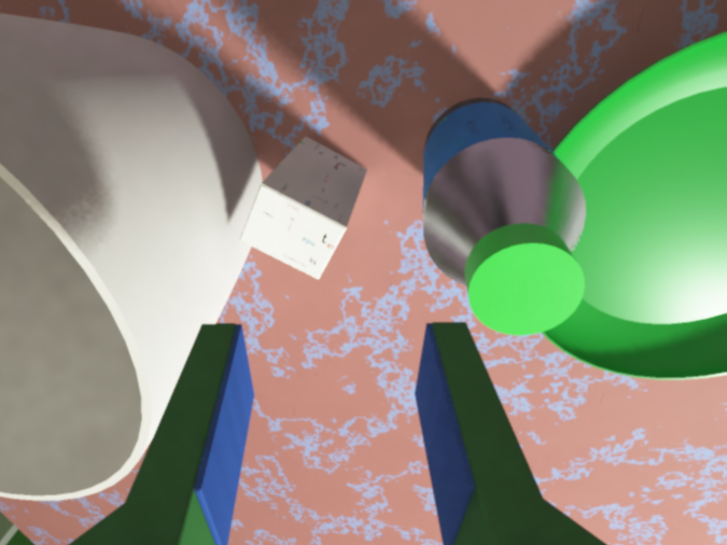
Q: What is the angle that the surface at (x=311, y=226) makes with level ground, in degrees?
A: ~0 deg.
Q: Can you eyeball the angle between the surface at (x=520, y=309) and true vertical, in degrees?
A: ~90 deg.
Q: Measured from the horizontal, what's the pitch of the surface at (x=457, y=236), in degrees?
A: ~63 deg.
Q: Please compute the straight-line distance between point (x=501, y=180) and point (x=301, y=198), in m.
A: ~0.085m.
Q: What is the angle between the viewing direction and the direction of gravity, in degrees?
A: ~31 deg.
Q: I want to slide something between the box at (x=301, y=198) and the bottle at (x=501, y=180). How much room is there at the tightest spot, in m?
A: ~0.032m.
